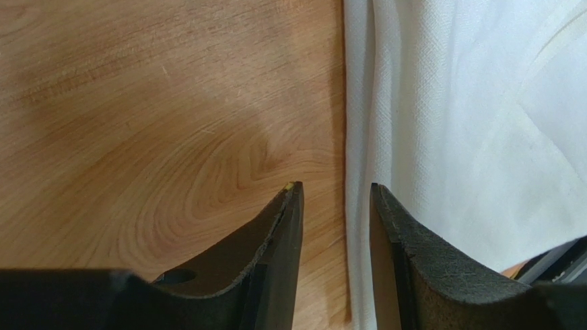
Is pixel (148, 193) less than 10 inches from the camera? Yep
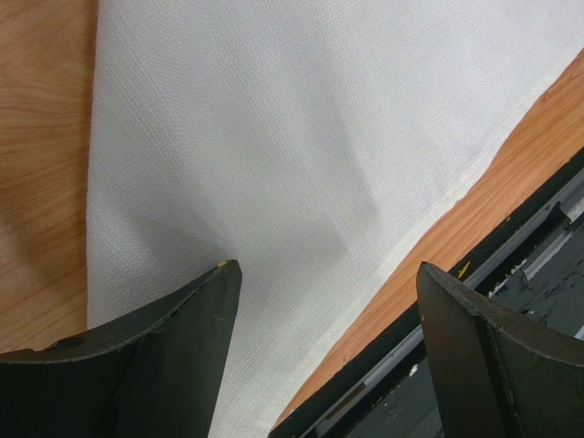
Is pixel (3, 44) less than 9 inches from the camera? Yep
